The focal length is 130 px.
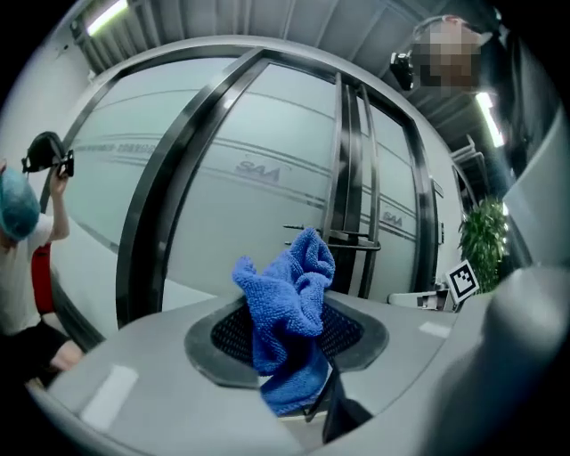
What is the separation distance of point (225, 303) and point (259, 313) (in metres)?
0.023

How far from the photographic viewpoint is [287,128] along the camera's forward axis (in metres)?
0.608

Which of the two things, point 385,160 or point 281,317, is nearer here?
point 281,317

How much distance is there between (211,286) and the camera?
1.503 feet

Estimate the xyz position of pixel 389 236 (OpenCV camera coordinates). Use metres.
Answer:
(0.608, 0.053, 0.661)

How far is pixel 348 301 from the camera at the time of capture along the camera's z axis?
0.077 m

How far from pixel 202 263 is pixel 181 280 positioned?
4.78 inches

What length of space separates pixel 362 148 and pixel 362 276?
2.437ft

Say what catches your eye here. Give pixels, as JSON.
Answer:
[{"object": "cloth", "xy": [289, 307]}, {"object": "potted plant", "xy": [485, 240]}]

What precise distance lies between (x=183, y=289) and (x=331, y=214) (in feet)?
2.136

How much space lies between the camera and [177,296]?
1.381 ft

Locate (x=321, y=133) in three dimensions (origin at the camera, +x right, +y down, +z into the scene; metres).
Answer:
(0.209, -0.526, 0.645)

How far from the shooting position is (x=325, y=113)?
67.7 centimetres

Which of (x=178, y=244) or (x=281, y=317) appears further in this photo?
(x=178, y=244)

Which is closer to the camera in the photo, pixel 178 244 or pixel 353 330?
pixel 353 330

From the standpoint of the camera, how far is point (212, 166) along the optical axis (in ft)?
1.690

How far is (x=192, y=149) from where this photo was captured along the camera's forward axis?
0.493 m

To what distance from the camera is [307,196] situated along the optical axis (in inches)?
22.84
